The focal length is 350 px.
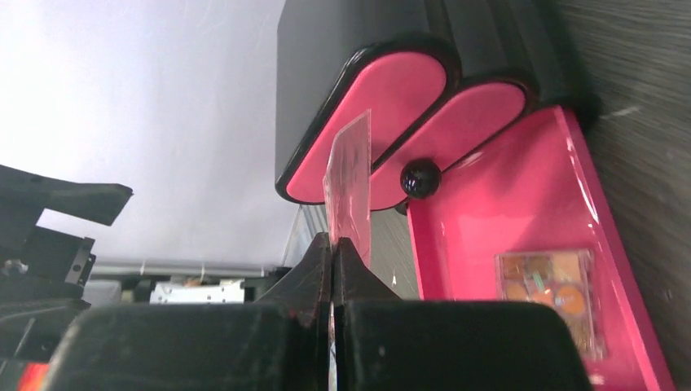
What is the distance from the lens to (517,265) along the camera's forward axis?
262mm

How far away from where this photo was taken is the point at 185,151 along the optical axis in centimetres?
68.3

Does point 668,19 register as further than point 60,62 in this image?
No

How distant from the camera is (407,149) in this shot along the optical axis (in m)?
0.245

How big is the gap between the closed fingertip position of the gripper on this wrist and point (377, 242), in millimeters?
350

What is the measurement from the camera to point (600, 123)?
0.234m

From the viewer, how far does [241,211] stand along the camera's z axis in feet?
2.648

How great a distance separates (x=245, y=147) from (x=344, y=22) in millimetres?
566

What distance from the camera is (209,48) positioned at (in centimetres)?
58.8

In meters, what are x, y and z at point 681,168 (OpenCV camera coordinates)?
(0.189, -0.018, 0.194)

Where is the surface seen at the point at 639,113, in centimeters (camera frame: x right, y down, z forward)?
(18.4, -5.3, 21.5)

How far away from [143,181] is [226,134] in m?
0.190

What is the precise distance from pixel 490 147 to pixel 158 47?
1.775 feet

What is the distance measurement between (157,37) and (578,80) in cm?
58.8

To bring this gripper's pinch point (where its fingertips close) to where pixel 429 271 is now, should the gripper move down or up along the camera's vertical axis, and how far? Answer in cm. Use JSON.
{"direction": "down", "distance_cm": 5.0}

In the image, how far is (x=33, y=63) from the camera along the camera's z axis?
1.746 feet

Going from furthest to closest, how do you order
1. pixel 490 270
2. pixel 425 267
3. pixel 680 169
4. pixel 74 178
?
1. pixel 74 178
2. pixel 425 267
3. pixel 490 270
4. pixel 680 169

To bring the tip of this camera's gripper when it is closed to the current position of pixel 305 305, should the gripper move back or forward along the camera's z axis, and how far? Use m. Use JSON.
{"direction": "back", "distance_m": 0.074}

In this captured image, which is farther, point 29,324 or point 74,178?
point 74,178

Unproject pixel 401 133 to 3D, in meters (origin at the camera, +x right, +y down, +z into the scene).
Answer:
(0.039, -0.043, 0.228)

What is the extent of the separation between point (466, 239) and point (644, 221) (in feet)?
0.440

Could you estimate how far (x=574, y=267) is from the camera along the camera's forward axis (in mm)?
224

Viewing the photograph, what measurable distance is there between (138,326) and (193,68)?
2.159 feet

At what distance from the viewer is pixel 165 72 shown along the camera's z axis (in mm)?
592

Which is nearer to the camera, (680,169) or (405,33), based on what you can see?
(405,33)

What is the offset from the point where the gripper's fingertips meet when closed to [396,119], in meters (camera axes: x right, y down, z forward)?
(0.036, -0.067, 0.064)

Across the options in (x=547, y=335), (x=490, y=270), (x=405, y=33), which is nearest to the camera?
(x=547, y=335)
